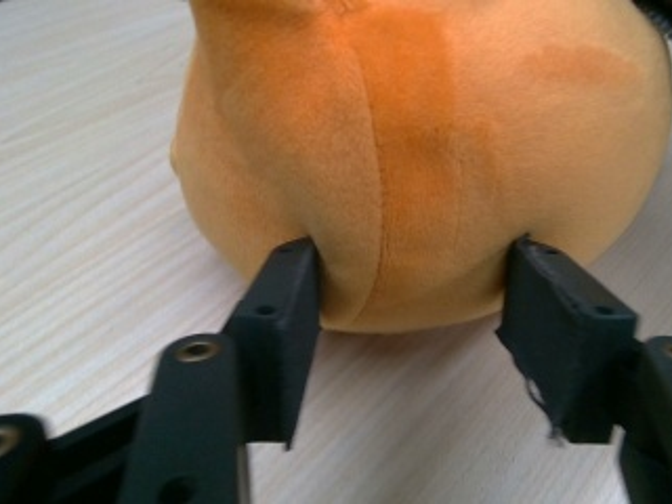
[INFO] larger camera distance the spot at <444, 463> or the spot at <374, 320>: the spot at <444, 463>
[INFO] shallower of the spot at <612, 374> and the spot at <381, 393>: the spot at <612, 374>
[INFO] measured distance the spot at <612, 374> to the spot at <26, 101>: 0.306 metres
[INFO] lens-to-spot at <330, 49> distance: 0.083 metres
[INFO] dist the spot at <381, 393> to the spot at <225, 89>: 0.101 metres
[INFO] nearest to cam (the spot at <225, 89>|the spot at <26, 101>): the spot at <225, 89>
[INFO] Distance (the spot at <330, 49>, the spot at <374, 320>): 0.058 metres
